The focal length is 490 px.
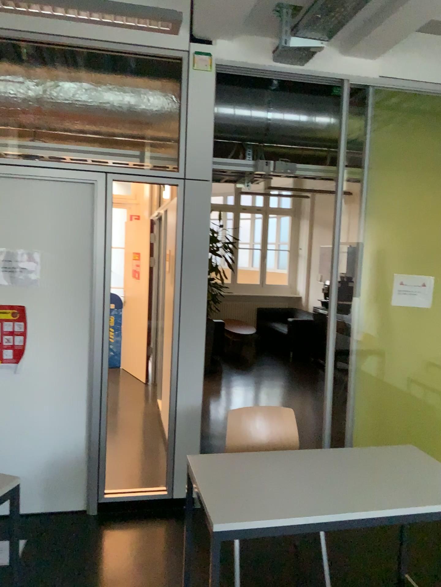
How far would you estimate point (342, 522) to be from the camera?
1816 mm

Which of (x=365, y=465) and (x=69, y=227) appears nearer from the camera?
(x=365, y=465)

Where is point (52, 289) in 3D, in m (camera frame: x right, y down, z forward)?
(-1.03, 0.01, 3.01)

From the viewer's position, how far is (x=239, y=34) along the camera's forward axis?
302 centimetres

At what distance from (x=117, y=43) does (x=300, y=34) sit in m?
1.06

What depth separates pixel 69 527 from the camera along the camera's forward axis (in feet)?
9.82

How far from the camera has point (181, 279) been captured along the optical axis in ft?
10.3

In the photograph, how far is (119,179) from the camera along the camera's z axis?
3037 mm

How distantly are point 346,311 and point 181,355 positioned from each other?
3.96ft

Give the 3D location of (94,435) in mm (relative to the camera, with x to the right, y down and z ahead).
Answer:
(-799, 948, 3113)

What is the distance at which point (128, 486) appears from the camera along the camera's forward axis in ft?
11.1

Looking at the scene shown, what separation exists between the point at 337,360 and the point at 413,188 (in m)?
1.33

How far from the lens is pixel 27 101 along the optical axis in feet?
10.3

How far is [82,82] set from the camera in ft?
10.3

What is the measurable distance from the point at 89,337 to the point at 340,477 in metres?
1.70

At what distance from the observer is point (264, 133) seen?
11.8ft

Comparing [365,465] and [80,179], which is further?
[80,179]

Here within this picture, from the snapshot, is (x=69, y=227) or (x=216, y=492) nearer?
(x=216, y=492)

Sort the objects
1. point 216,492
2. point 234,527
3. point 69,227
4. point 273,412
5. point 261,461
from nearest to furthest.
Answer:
point 234,527
point 216,492
point 261,461
point 273,412
point 69,227

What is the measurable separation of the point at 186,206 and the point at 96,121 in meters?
0.91

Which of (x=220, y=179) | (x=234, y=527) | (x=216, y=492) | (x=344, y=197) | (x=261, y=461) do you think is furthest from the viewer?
(x=220, y=179)

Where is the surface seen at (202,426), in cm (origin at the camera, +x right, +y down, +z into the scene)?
(-14, 115, 402)

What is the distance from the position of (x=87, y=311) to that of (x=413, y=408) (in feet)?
7.99
